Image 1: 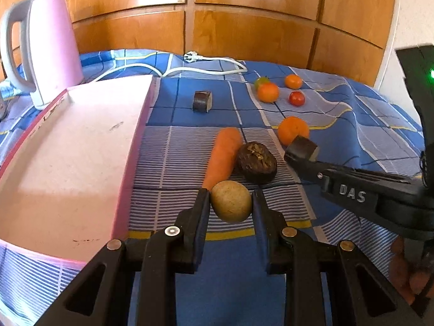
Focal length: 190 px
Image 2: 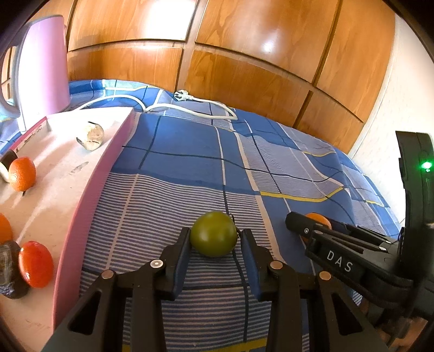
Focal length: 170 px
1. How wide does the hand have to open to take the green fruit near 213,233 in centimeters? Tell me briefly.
I'd put it at 3.2cm.
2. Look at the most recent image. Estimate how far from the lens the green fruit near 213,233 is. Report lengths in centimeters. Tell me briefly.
Approximately 10.3cm.
